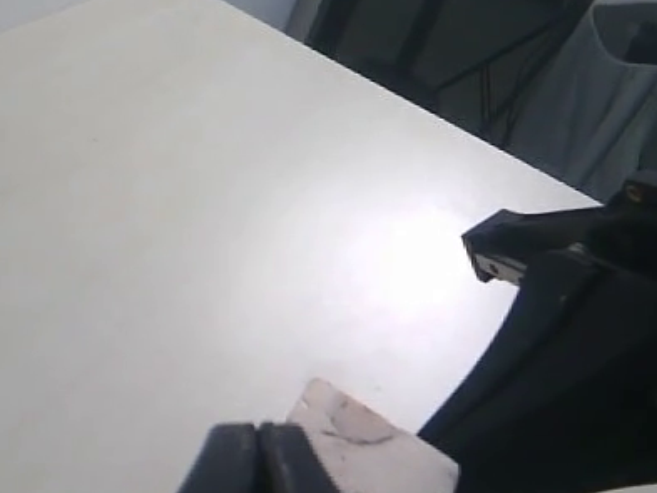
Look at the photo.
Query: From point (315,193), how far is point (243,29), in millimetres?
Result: 284 mm
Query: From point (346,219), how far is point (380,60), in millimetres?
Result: 1972 mm
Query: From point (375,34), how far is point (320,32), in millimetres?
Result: 953 mm
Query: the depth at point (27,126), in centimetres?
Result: 60.8 cm
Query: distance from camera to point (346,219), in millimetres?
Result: 678 mm
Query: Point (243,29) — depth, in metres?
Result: 0.887 m
